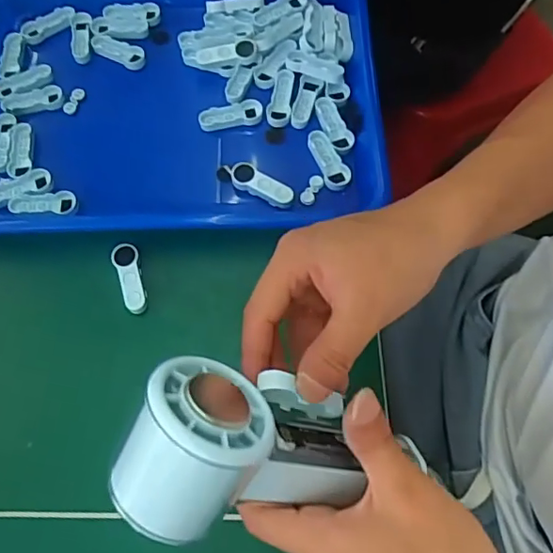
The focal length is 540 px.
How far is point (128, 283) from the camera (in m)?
0.377
